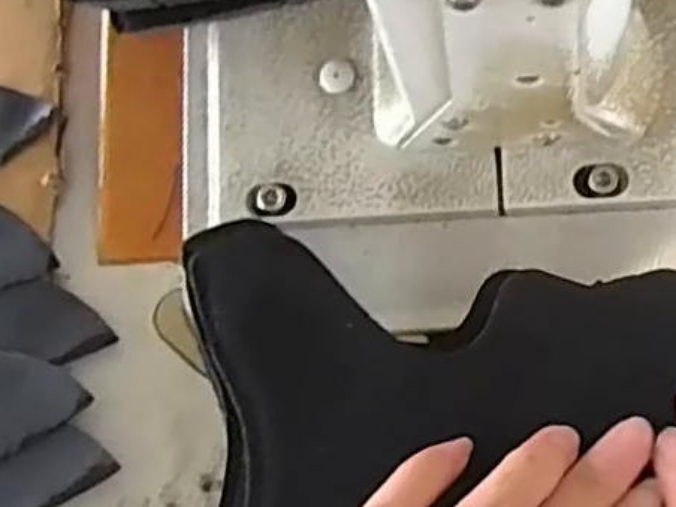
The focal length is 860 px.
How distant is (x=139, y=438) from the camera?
0.303 m

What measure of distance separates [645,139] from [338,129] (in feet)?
0.347

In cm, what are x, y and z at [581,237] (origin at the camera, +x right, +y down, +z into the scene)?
(8.5, -0.6, 29.1)

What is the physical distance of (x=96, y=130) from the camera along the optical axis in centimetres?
35.0

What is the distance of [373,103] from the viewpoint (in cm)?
30.8

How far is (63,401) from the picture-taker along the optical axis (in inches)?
12.21

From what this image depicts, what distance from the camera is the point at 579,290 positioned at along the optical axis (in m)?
0.260

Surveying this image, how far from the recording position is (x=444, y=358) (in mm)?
263

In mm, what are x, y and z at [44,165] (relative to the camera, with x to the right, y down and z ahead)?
(-101, -30, 347)

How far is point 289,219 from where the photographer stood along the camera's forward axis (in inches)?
12.02

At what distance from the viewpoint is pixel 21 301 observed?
13.00 inches

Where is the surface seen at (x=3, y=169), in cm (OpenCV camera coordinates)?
(-11.4, -2.8, 34.7)

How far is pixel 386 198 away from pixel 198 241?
0.062 m

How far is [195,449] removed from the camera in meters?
0.302
